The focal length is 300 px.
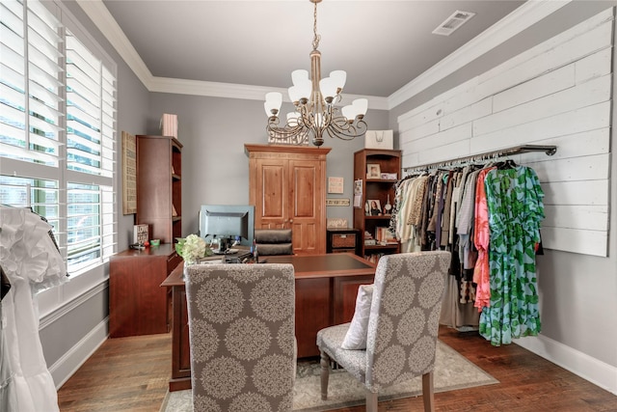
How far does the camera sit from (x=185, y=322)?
1.94 meters

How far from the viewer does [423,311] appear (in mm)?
1535

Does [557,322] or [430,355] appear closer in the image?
[430,355]

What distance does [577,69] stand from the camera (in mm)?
2125

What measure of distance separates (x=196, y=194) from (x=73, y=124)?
1995mm

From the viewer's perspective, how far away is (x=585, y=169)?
2096 millimetres

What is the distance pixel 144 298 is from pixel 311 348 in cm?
165

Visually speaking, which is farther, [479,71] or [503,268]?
[479,71]

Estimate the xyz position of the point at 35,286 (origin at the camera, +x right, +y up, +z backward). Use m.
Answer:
(-0.99, -0.29, -1.07)

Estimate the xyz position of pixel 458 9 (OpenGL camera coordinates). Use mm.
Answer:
(1243, 1631, -2455)

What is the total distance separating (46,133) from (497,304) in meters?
3.51

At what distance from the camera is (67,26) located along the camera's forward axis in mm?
2088

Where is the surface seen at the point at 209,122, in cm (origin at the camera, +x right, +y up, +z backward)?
(-138, 117, -413)

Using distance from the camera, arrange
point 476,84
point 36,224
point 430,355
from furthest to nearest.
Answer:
point 476,84 > point 430,355 > point 36,224

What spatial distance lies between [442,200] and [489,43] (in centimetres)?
159

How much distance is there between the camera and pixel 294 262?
2.41 meters

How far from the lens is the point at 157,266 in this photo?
2.77 metres

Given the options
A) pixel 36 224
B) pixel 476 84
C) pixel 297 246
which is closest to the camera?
pixel 36 224

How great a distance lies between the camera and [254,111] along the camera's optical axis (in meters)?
4.25

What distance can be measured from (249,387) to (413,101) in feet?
13.1

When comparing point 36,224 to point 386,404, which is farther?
point 386,404

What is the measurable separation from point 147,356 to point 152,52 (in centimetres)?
301

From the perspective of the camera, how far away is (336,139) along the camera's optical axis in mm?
4488
